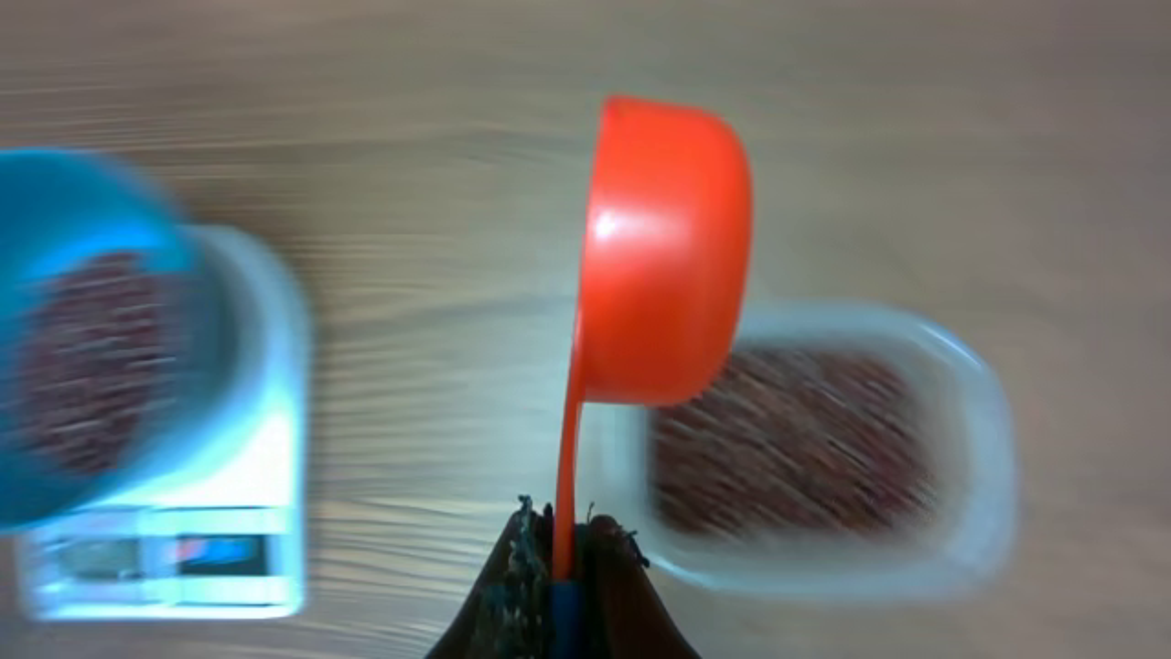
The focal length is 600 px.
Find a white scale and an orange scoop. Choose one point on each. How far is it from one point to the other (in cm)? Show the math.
White scale: pixel (180, 550), depth ≈ 32.7 cm
Orange scoop: pixel (668, 222), depth ≈ 10.5 cm
Difference in the image plane ≈ 27.8 cm
Depth difference = 32.7 − 10.5 = 22.2 cm
Straight-line distance = √(difference in the image plane² + depth difference²) = √(27.8² + 22.2²) = 35.6 cm
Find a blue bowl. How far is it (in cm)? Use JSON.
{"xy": [83, 209], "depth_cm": 30.6}
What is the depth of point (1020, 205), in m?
0.326
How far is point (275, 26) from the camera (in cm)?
38.1
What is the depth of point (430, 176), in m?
0.358
